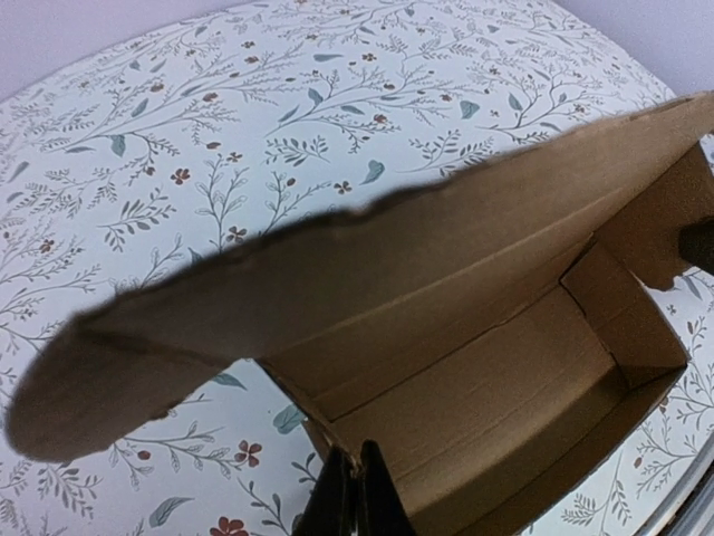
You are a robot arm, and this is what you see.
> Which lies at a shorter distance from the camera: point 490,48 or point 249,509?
Point 249,509.
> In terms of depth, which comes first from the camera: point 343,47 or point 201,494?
Point 201,494.
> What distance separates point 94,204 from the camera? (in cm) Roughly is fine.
Approximately 26 cm.
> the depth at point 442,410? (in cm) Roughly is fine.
Approximately 19 cm.
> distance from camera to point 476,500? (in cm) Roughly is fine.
Approximately 17 cm.
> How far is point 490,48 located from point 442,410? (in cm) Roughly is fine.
Approximately 43 cm.
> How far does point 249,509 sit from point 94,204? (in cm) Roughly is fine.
Approximately 25 cm.
